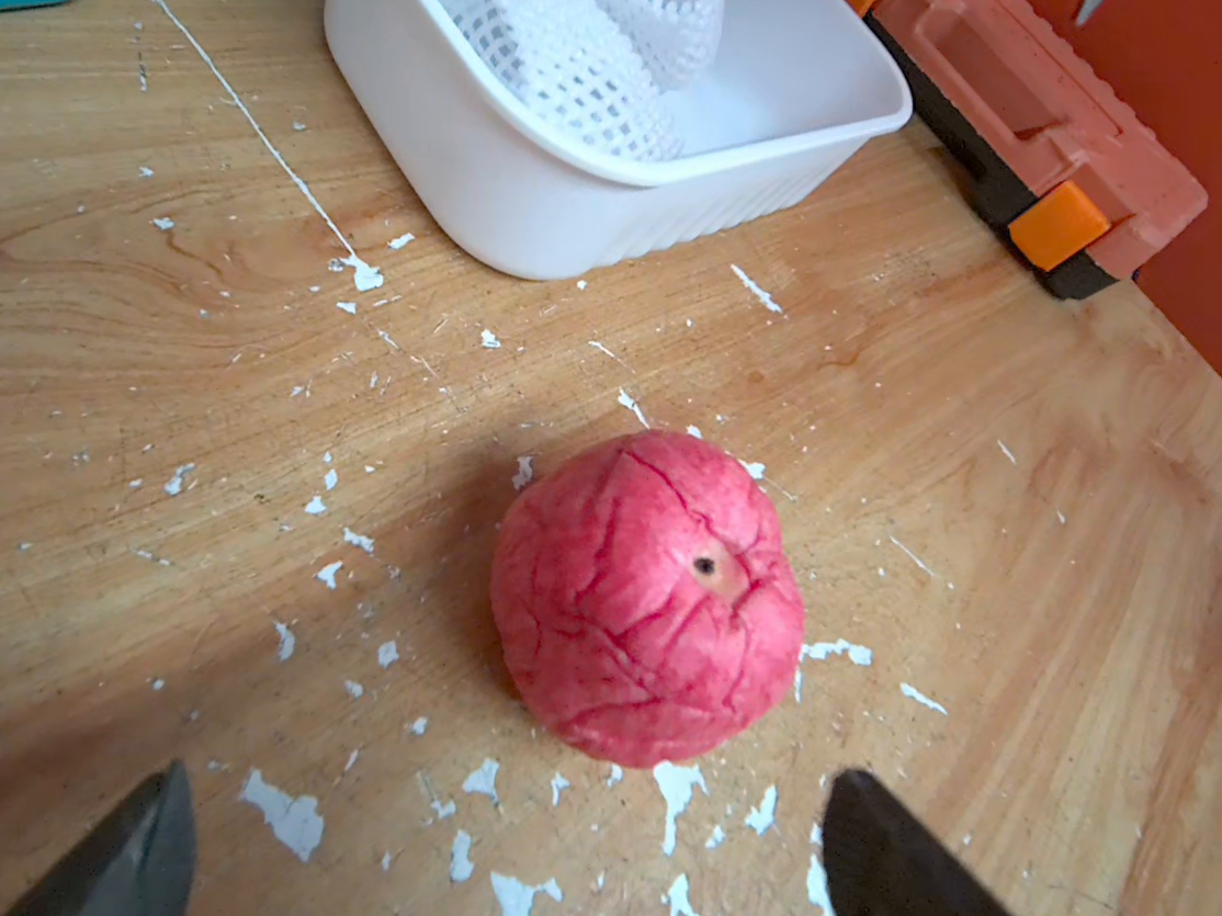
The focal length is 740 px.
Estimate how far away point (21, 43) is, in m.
0.220
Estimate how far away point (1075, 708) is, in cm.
27.0
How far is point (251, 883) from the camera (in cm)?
14.4
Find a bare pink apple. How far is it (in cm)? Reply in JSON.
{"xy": [645, 598], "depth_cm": 14.5}
